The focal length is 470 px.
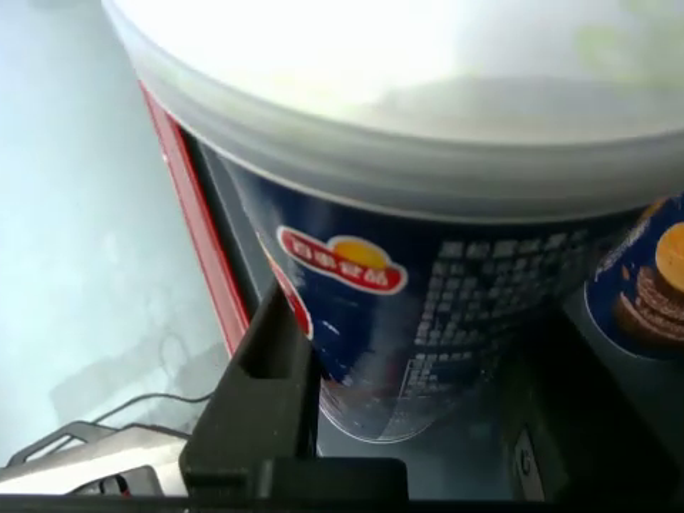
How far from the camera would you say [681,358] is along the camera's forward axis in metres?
0.241

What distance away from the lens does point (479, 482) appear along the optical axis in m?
0.217

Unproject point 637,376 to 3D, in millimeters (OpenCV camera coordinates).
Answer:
(154, 63, 237)

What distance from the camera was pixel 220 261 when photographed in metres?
0.295

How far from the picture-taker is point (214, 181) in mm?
322

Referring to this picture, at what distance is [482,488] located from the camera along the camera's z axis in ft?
0.707

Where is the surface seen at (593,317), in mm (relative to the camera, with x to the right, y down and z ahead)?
(137, 33, 251)

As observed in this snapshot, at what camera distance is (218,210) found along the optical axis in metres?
0.312

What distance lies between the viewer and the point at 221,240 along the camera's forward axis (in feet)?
0.992

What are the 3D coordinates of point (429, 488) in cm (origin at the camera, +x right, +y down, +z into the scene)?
(4.1, 10.8, 21.7)

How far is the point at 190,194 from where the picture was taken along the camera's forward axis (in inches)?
12.74

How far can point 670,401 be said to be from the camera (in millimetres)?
232
